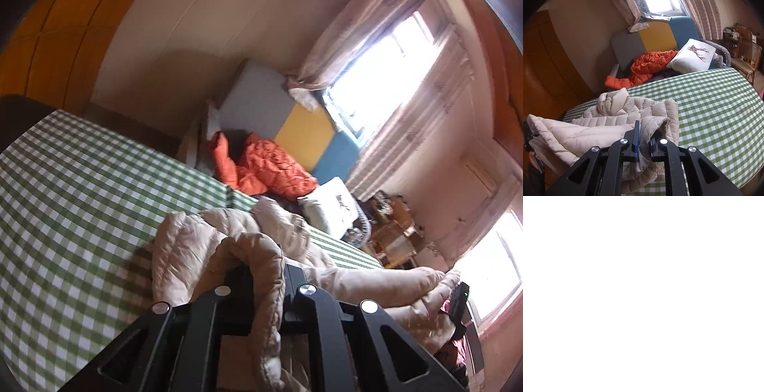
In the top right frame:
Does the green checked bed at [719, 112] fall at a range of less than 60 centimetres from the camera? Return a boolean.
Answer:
True
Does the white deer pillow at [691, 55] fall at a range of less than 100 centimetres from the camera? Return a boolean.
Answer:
True
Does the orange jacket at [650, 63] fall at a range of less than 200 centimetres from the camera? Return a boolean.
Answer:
True
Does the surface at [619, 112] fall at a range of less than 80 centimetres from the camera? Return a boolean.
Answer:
True
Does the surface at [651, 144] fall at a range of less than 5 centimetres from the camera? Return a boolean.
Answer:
False
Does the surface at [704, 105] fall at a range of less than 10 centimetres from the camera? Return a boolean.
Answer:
False
